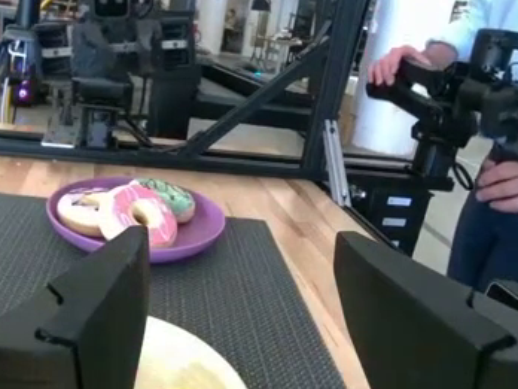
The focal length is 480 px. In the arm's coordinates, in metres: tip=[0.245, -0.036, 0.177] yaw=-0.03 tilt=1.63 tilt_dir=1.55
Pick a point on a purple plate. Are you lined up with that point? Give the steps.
Purple plate: pixel (198, 233)
Where the gripper would land if lowered straight down: below the picture
Gap right in the picture ≈ 0.005 m
Gap up in the picture ≈ 0.334 m
Picture right, in the arm's axes = (cos(yaw), sin(yaw)) = (cos(-0.03), sin(-0.03)) = (1.000, -0.030)
Picture up, in the arm's axes = (-sin(yaw), cos(yaw)) = (0.030, 1.000)
Move = gap right × picture right + gap up × picture up = 0.005 × (1.000, -0.030) + 0.334 × (0.030, 1.000) = (0.015, 0.334) m
New position = tip + move = (0.245, -0.036) + (0.015, 0.334) = (0.260, 0.298) m
Length of the move = √(0.015² + 0.334²) = 0.334 m
Lined up (within 0.02 m)? 0.334 ≥ 0.02, so no
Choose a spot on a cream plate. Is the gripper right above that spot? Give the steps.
Cream plate: pixel (179, 364)
Where the gripper would land if lowered straight down: below the picture
Gap right in the picture ≈ -0.003 m
Gap up in the picture ≈ 0.162 m
Picture right, in the arm's axes = (cos(yaw), sin(yaw)) = (cos(-0.03), sin(-0.03)) = (1.000, -0.030)
Picture up, in the arm's axes = (-sin(yaw), cos(yaw)) = (0.030, 1.000)
Move = gap right × picture right + gap up × picture up = -0.003 × (1.000, -0.030) + 0.162 × (0.030, 1.000) = (0.002, 0.162) m
New position = tip + move = (0.245, -0.036) + (0.002, 0.162) = (0.247, 0.126) m
Length of the move = √(0.002² + 0.162²) = 0.162 m
Lined up (within 0.02 m)? 0.162 ≥ 0.02, so no
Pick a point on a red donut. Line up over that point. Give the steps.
Red donut: pixel (133, 206)
Where the gripper would land if lowered straight down: below the picture
Gap right in the picture ≈ -0.061 m
Gap up in the picture ≈ 0.334 m
Picture right, in the arm's axes = (cos(yaw), sin(yaw)) = (cos(-0.03), sin(-0.03)) = (1.000, -0.030)
Picture up, in the arm's axes = (-sin(yaw), cos(yaw)) = (0.030, 1.000)
Move = gap right × picture right + gap up × picture up = -0.061 × (1.000, -0.030) + 0.334 × (0.030, 1.000) = (-0.051, 0.336) m
New position = tip + move = (0.245, -0.036) + (-0.051, 0.336) = (0.194, 0.300) m
Length of the move = √((-0.051)² + 0.336²) = 0.340 m
Already lined up (within 0.02 m)? 0.340 ≥ 0.02, so no
